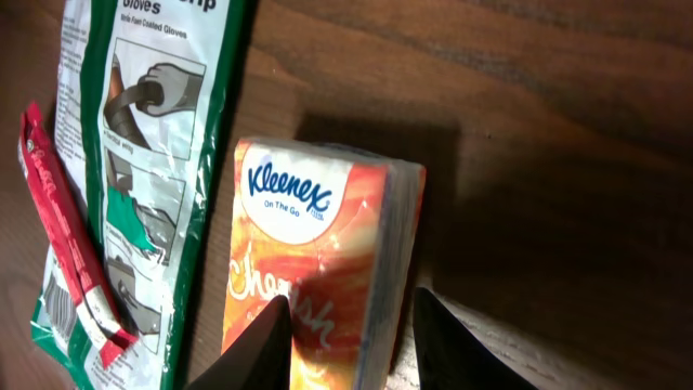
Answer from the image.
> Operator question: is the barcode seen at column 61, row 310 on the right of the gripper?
No
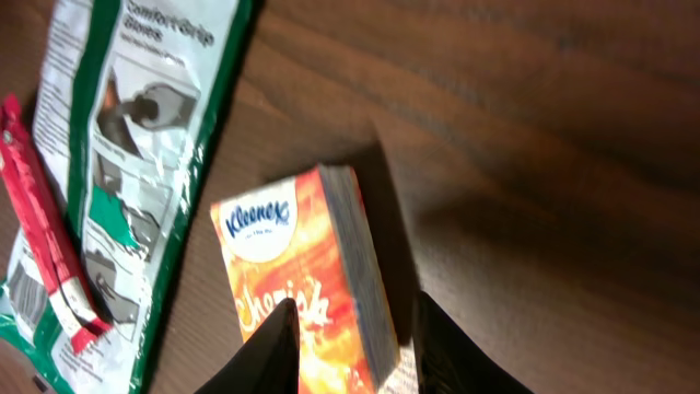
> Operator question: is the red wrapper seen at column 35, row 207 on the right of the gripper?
No
